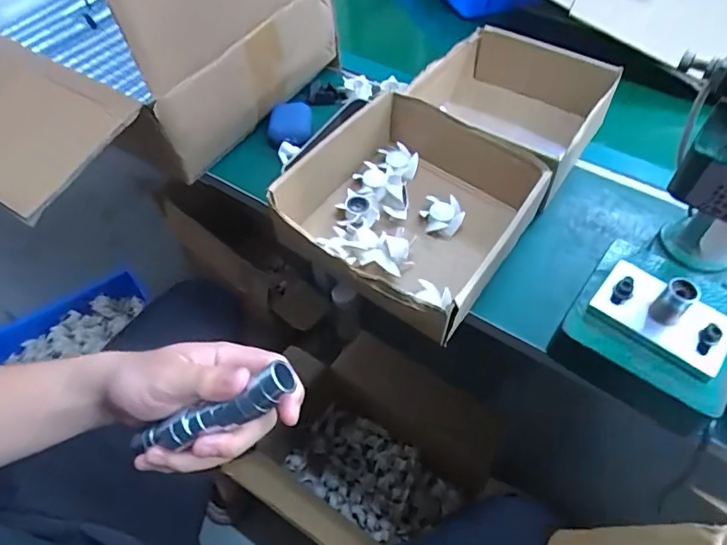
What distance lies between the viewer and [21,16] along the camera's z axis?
0.694 m

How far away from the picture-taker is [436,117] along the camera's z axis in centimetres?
50.3

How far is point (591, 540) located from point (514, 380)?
493 millimetres

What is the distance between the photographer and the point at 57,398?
36.8cm

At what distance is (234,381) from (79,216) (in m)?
1.398

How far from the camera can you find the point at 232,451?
31.7 centimetres

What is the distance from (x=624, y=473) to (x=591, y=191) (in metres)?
0.537

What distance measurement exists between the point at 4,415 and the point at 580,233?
53.0 centimetres

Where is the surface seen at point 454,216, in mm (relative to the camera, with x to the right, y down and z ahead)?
(91, -56, 488)

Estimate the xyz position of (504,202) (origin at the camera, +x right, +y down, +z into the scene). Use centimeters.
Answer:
(14.9, -7.3, 51.5)

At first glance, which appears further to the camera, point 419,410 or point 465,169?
point 419,410

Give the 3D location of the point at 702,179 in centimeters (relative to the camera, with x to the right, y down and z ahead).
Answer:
(18.1, -5.0, 25.4)

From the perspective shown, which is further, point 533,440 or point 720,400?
point 533,440

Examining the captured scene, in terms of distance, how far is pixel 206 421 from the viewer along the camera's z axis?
32.0 centimetres

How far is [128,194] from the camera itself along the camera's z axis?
154.8 cm

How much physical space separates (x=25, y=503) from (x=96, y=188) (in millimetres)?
1235

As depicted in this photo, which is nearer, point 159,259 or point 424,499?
point 424,499

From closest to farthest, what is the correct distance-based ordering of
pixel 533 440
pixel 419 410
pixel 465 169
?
pixel 465 169 → pixel 533 440 → pixel 419 410

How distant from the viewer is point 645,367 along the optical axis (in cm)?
36.9

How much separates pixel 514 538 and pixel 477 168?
373mm

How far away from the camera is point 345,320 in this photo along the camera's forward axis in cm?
115.2

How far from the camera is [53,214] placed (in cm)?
144.7

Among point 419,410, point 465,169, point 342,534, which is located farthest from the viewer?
point 419,410
